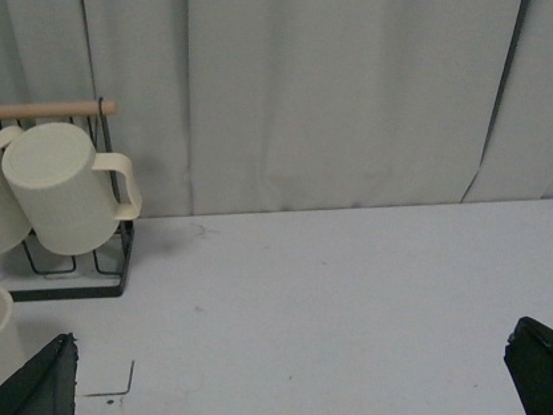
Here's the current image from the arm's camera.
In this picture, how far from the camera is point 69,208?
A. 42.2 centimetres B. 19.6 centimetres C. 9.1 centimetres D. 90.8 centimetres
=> A
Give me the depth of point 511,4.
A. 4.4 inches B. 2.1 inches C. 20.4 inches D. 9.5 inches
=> C
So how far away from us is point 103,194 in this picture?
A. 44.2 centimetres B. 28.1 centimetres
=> A
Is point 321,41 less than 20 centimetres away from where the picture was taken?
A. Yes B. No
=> B
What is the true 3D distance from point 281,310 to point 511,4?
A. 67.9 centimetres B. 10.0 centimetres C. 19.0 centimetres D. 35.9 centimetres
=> D
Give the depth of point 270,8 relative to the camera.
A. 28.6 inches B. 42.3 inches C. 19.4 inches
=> C
